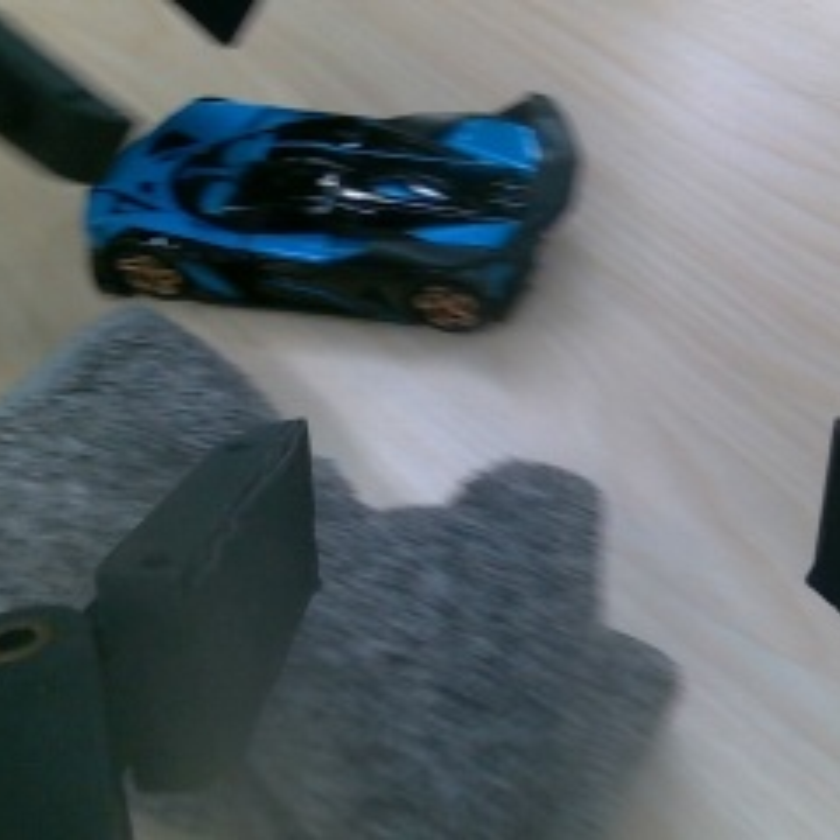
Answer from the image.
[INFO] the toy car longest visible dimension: 135 millimeters.
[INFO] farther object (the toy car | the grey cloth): The toy car.
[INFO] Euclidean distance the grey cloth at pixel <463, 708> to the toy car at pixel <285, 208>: 146 millimeters.
